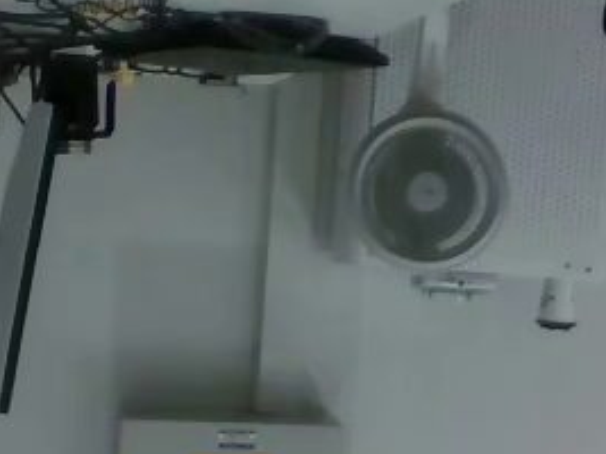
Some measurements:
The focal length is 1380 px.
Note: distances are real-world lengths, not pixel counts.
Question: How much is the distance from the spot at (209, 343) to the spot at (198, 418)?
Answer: 14.3 centimeters.

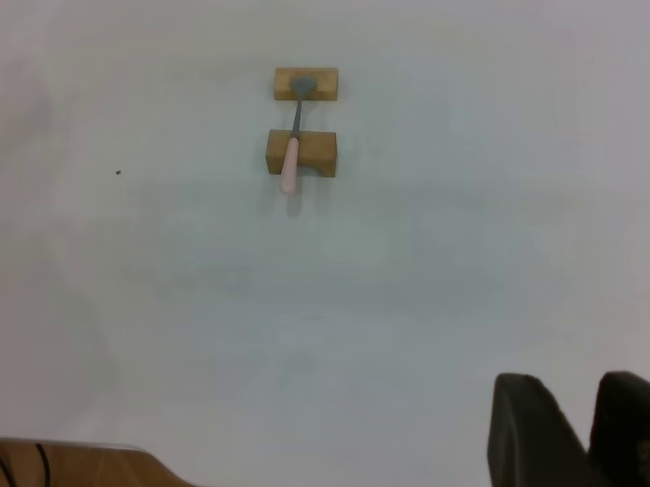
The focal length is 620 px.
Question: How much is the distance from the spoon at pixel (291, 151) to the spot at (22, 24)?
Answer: 34.7 centimeters.

